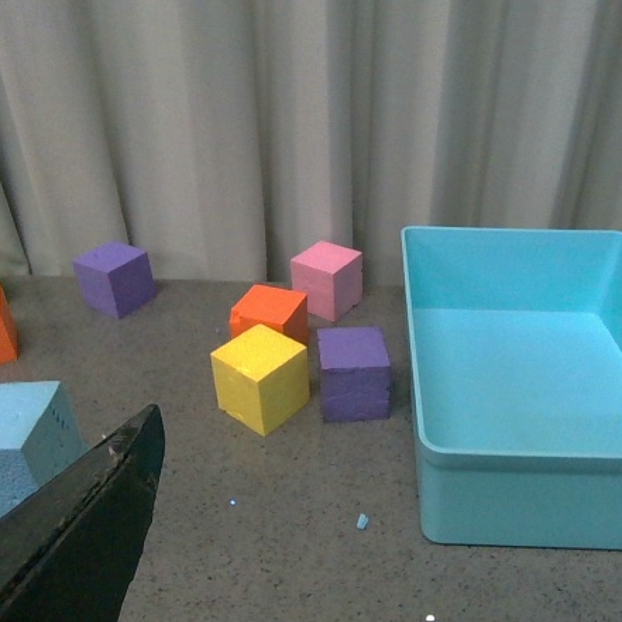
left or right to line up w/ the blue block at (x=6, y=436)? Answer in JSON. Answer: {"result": "left"}
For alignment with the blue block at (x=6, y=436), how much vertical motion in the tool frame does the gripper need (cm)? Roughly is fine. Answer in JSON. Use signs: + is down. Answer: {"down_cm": 16}
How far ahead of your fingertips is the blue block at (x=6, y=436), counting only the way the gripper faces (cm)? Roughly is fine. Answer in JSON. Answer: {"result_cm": 16}
